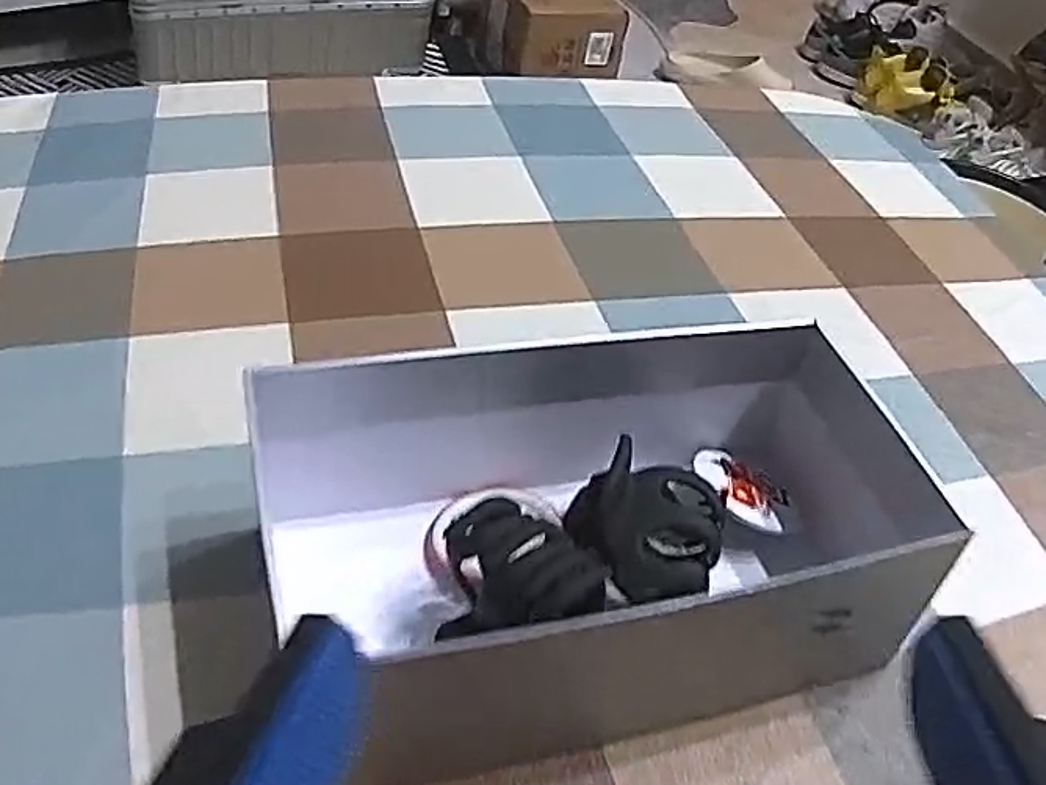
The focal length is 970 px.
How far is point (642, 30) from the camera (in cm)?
188.8
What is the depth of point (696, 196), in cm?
49.6
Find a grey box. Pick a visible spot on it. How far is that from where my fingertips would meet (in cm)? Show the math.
Where the fingertips would meet: at (633, 643), depth ~ 13.1 cm
Grey box: at (359, 447), depth ~ 27.4 cm
Forward = object depth - fingertip depth = 27.4 - 13.1 = 14.3 cm
Right of the fingertips ~ -8.0 cm
Down from the fingertips ~ -1.8 cm
Straight-line distance = sqrt(forward**2 + right**2 + down**2) = sqrt(14.3**2 + (-8.0)**2 + (-1.8)**2) = 16.5 cm
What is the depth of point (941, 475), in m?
0.366
